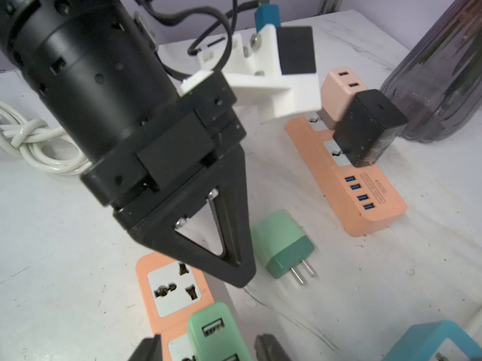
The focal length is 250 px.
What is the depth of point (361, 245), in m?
0.249
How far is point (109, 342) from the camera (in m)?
0.200
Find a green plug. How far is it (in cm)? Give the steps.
Position in the image: (283, 245)
Endpoints: (264, 266), (306, 235)
Size in pixels = sqrt((306 - 264)^2 + (266 - 235)^2) = 52 px
Real size: about 4.5 cm
Distance from the camera = focal length * real size / size in pixels = 250 * 4.5 / 52 = 21.6 cm
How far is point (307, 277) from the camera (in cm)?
23.1
